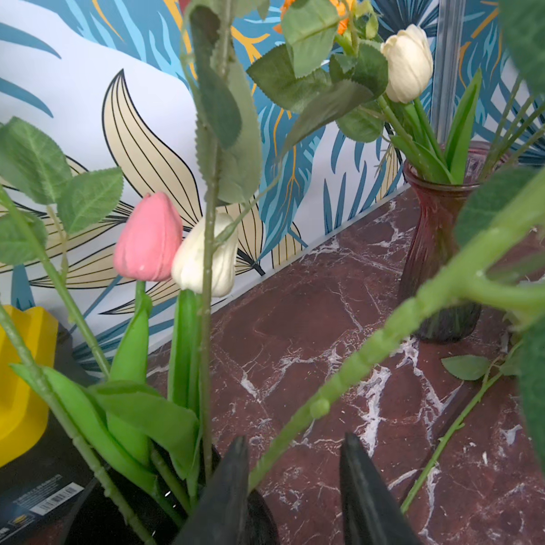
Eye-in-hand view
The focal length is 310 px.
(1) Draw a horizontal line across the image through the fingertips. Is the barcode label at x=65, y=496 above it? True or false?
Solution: False
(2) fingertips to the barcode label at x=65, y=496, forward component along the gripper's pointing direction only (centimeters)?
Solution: 12.3
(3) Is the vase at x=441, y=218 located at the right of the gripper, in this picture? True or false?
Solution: True
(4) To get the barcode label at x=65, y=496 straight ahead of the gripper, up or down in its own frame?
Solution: down
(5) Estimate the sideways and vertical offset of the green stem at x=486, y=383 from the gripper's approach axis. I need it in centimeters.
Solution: 22.2 right, 17.8 down
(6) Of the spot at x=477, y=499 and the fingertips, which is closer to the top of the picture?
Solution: The fingertips
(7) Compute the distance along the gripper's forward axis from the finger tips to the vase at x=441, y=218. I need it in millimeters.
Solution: 239
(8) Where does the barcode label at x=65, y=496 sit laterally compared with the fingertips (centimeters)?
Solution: 23.9 left
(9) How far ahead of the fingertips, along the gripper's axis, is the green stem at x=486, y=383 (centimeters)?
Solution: 19.7
